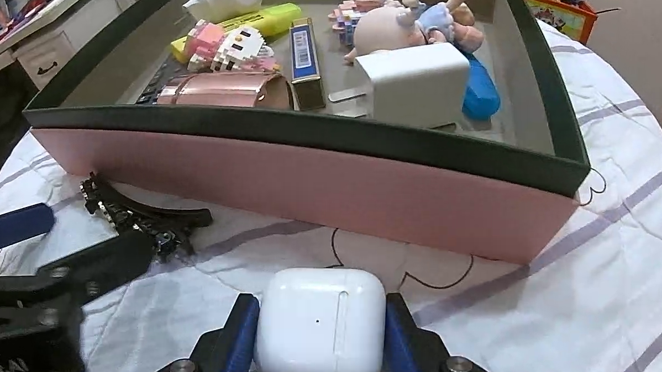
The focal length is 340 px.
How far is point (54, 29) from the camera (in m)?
0.63
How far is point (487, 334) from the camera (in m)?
0.11
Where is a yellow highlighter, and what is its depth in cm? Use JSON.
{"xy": [273, 20], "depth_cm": 21.7}
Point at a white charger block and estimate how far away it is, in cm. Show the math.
Position in the image: (322, 319)
Endpoints: (258, 322), (383, 335)
Size in the image = √((383 - 258)² + (335 - 322)²) = 126 px
Real size ≈ 4.0 cm
Depth = focal length × real size / size in the image = 340 × 4.0 / 126 = 10.8 cm
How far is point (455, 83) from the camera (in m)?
0.14
